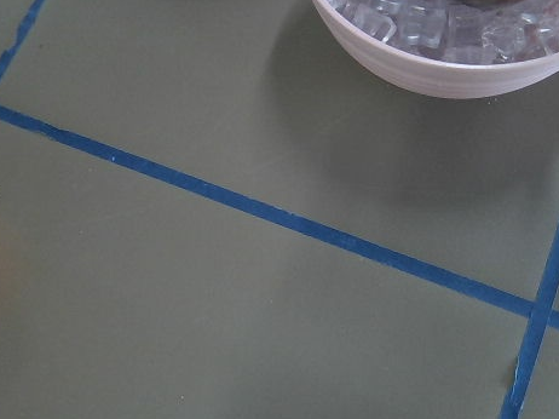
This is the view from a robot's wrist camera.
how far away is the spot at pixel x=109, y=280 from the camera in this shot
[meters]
0.362m
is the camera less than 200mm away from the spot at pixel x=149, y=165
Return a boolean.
False
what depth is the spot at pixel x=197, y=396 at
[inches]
13.2in
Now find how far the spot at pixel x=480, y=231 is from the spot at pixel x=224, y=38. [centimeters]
22.1cm
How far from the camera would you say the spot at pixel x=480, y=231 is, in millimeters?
338mm
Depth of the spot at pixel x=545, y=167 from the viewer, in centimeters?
34.3cm
